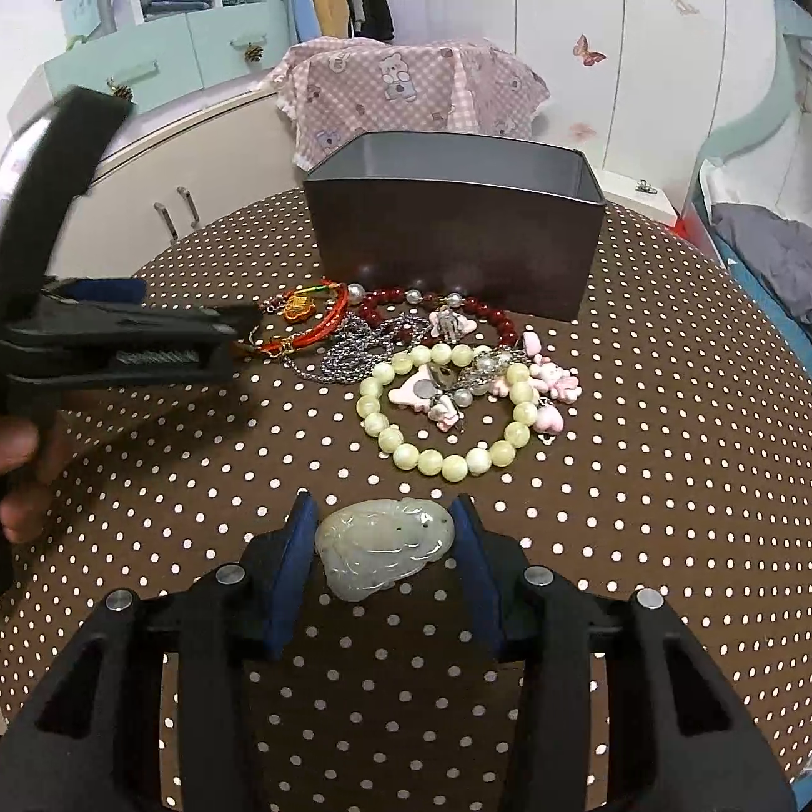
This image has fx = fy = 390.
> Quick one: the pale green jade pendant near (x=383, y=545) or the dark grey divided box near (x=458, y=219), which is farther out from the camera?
dark grey divided box
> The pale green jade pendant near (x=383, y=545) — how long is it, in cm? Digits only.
4.2
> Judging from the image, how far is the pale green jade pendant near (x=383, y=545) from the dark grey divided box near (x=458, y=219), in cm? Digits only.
13.7
